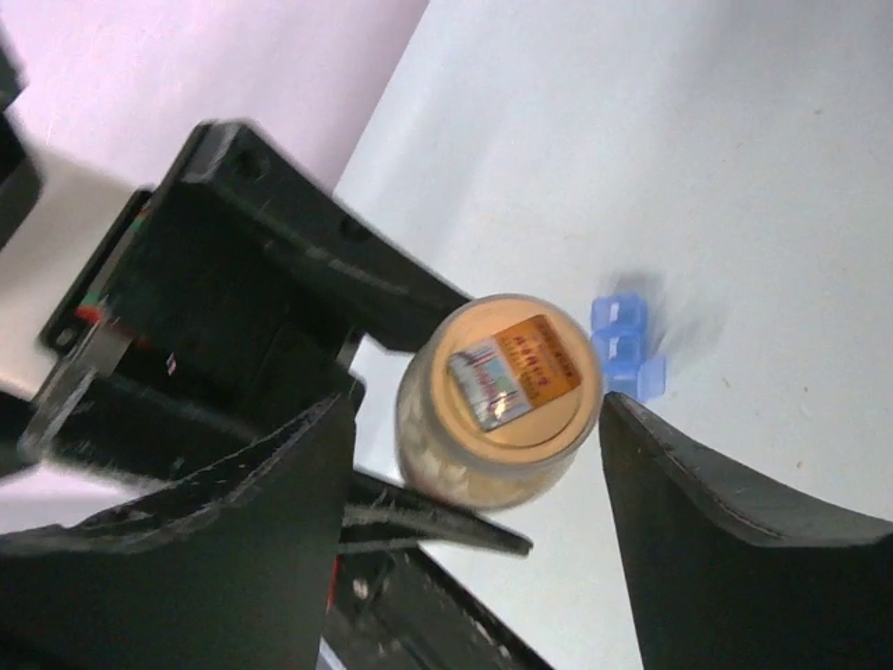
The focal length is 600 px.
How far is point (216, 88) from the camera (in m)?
0.68
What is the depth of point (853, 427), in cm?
37.2
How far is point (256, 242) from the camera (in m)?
0.17
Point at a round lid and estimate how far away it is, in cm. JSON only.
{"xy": [512, 363], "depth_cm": 12.7}
